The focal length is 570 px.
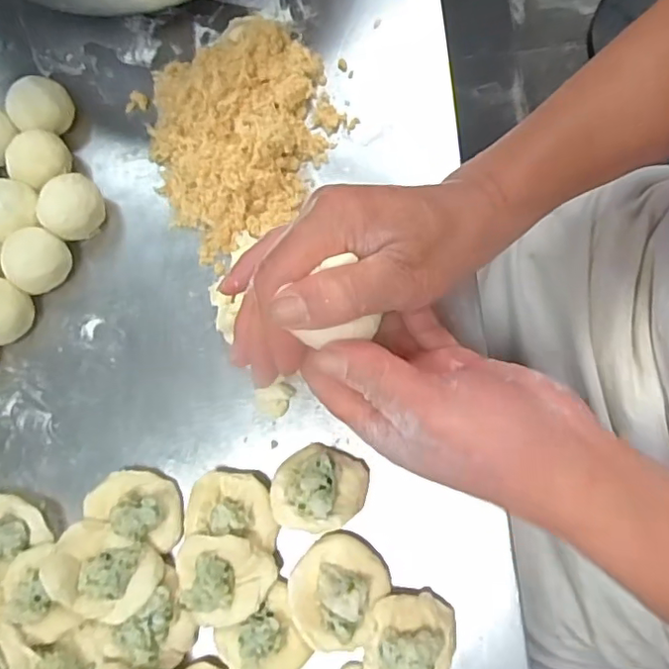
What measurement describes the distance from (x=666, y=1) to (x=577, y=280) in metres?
0.203

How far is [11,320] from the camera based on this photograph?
0.389 metres

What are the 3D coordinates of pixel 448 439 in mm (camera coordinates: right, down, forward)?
(46, 42, 229)

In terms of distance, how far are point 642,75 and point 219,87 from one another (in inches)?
10.96

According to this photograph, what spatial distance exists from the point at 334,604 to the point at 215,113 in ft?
1.101

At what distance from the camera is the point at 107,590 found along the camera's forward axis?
13.38 inches

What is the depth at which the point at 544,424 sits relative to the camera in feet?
0.753

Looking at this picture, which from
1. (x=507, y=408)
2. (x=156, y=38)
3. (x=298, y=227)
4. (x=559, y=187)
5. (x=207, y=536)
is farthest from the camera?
(x=156, y=38)

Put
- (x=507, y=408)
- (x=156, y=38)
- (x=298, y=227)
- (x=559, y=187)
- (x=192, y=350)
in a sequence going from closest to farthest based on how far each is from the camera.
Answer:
(x=507, y=408) < (x=298, y=227) < (x=559, y=187) < (x=192, y=350) < (x=156, y=38)

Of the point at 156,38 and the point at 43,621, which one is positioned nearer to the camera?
the point at 43,621

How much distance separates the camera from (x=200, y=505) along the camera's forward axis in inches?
14.10

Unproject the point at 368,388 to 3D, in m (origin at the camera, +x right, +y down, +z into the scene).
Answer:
(0.016, 0.024, 0.256)

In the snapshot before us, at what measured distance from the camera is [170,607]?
0.349 m

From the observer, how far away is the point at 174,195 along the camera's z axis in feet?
1.361

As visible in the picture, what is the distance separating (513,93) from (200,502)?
4.098 ft

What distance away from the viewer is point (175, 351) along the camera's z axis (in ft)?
1.322

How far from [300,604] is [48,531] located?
16.3 centimetres

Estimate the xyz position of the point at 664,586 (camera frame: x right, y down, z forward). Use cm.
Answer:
(13.4, 10.2, 23.4)

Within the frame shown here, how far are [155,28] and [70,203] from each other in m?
0.173

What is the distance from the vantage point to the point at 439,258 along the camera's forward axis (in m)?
0.261

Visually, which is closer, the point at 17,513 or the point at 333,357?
the point at 333,357

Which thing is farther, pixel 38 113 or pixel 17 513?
pixel 38 113

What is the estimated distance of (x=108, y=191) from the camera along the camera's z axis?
0.424 meters
